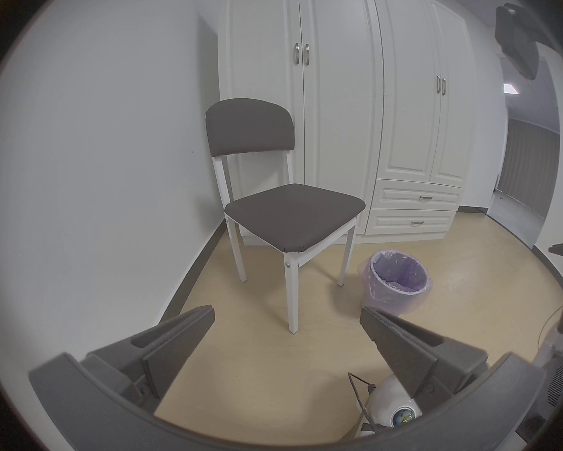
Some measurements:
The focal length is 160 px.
* **closer to viewer the spot at (323, 170) vs the spot at (342, 202):** the spot at (342, 202)
* **3D distance between the spot at (323, 170) and the spot at (379, 153):** 32 cm
* **est. distance the spot at (342, 202) to the spot at (373, 228):** 58 cm
* **nearer to lens (the spot at (314, 222) / the spot at (353, 176)):** the spot at (314, 222)
* **viewer distance to the spot at (373, 228):** 95 cm
